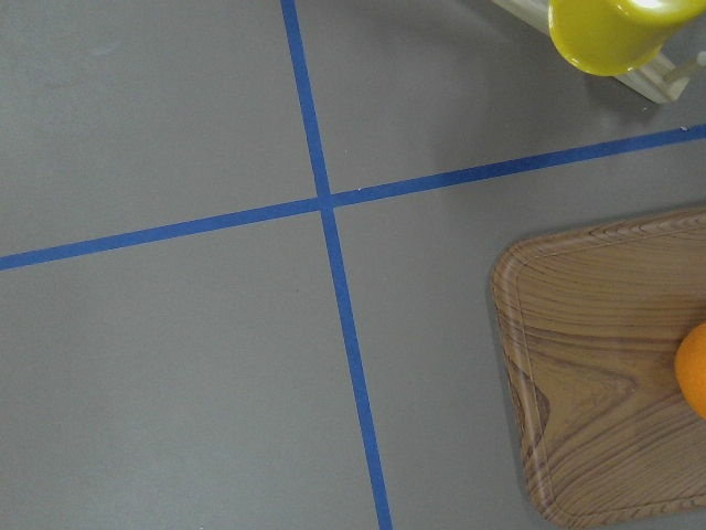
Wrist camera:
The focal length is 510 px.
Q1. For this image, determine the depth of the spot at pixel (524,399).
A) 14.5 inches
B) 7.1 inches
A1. A

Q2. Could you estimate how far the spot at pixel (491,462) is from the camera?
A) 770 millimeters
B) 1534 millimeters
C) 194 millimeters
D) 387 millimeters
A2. D

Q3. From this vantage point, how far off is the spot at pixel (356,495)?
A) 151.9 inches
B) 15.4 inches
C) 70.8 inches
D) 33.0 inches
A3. B

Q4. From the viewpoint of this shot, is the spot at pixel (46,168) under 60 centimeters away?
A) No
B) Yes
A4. B

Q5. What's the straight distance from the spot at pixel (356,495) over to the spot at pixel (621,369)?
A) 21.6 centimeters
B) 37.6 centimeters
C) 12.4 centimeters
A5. A

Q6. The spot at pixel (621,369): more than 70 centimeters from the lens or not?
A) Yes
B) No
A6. B

